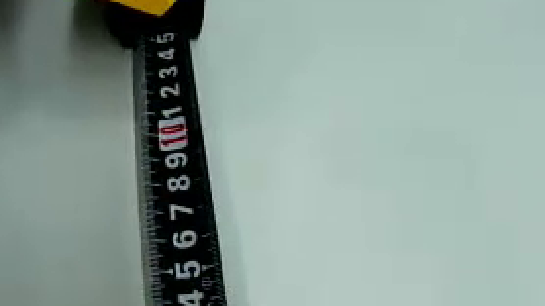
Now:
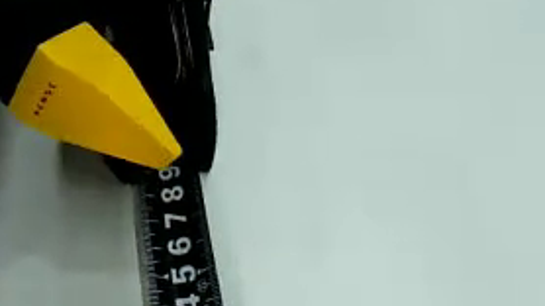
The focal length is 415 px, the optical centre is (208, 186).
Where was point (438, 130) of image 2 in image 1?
[408, 32]
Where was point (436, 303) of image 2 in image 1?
[402, 165]
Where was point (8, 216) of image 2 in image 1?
[21, 82]
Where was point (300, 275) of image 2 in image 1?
[278, 128]
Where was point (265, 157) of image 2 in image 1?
[251, 37]
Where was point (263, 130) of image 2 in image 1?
[251, 18]
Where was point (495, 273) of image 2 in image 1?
[459, 151]
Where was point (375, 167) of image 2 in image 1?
[348, 52]
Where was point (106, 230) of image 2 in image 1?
[109, 88]
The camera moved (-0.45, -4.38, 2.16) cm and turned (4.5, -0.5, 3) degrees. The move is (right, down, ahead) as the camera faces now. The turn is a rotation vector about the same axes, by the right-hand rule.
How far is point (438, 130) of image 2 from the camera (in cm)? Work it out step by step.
Same point in image 1: (408, 32)
Lens distortion: too large to triangulate
Depth by eye ≈ 16.7 cm
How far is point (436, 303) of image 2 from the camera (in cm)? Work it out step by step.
Same point in image 1: (402, 165)
Lens distortion: too large to triangulate
Depth by eye ≈ 13.4 cm
